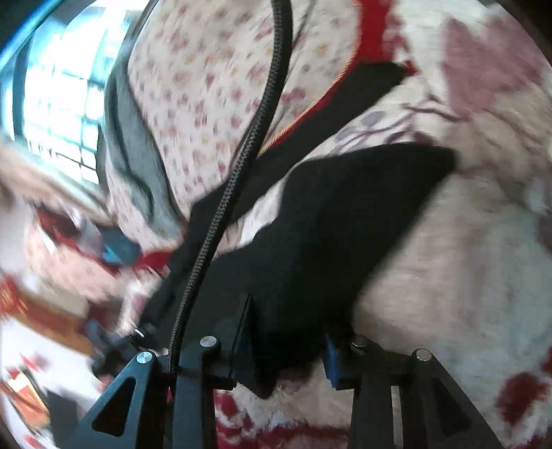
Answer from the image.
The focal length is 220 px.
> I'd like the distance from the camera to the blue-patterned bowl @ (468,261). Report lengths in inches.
No blue-patterned bowl in view, so I can't say.
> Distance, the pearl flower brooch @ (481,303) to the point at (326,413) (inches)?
This image doesn't seem to have a pearl flower brooch in it.
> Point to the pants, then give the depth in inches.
(341,214), 4.8 inches
